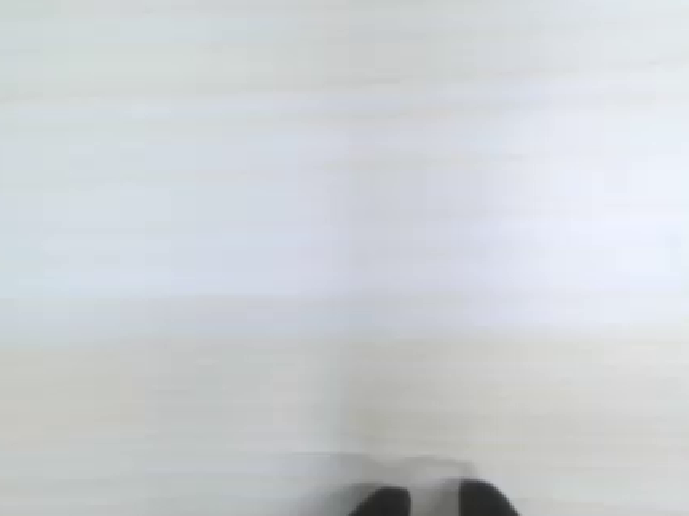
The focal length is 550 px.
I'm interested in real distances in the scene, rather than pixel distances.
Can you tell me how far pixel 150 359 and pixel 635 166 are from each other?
0.381 ft

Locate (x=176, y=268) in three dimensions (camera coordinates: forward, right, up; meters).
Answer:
(0.129, -0.039, -0.003)

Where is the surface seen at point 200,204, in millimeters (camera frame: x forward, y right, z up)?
(130, -33, 12)

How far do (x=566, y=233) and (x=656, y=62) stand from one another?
41mm

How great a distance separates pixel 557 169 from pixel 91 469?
0.127 metres

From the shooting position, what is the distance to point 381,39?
130 millimetres

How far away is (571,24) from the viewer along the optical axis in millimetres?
128

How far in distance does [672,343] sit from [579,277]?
25 mm

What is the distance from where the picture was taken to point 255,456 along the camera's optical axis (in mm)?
123

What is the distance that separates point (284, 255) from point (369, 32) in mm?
53

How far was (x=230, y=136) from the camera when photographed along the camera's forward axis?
5.17 inches

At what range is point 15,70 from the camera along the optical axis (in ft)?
0.454

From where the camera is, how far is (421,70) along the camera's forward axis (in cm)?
12.9

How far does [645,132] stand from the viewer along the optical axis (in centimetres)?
12.3

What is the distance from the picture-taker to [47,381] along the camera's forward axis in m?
0.129

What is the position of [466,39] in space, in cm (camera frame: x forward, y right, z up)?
(12.8, 2.7, 4.7)

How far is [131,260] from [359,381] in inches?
2.35

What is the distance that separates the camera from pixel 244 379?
0.411 feet
